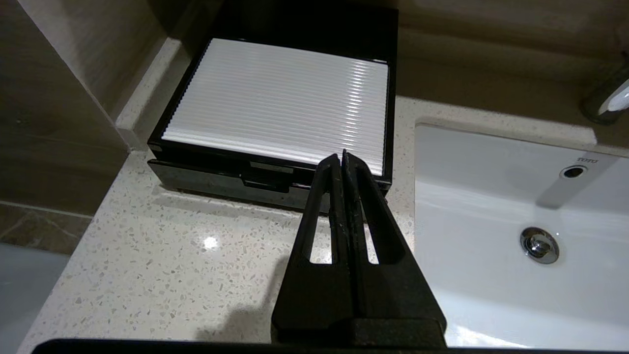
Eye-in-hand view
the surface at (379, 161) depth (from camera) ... 282mm.
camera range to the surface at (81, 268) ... 284mm.
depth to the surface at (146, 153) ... 348mm.
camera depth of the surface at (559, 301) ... 442mm.
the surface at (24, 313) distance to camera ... 474mm.
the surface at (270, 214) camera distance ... 323mm.
